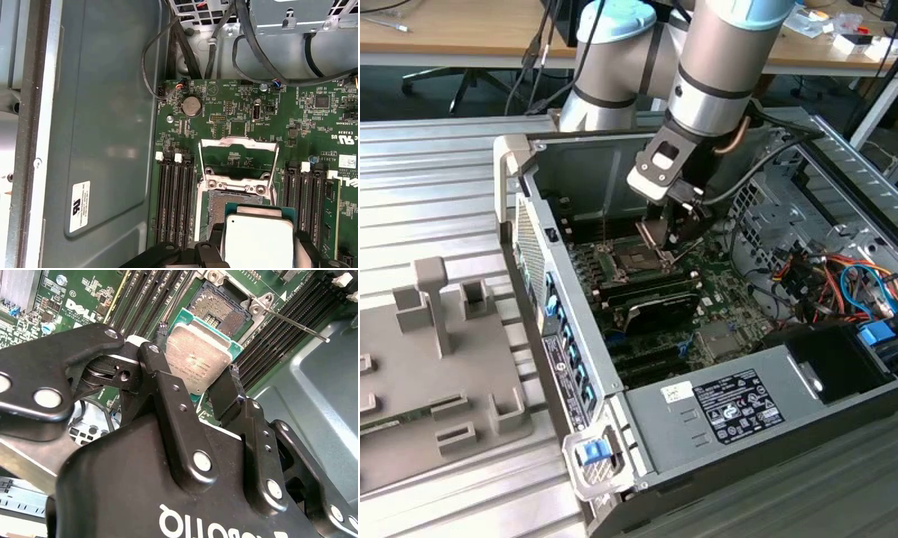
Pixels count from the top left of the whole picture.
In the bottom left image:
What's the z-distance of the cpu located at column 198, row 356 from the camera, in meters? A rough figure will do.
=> 0.14 m
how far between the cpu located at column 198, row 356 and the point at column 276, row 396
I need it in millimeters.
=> 116 mm
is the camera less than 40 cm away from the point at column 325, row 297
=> yes
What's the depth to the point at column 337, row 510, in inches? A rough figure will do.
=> 3 in
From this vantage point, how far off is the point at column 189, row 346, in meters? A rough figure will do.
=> 0.14 m
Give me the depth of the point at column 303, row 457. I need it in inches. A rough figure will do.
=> 4 in
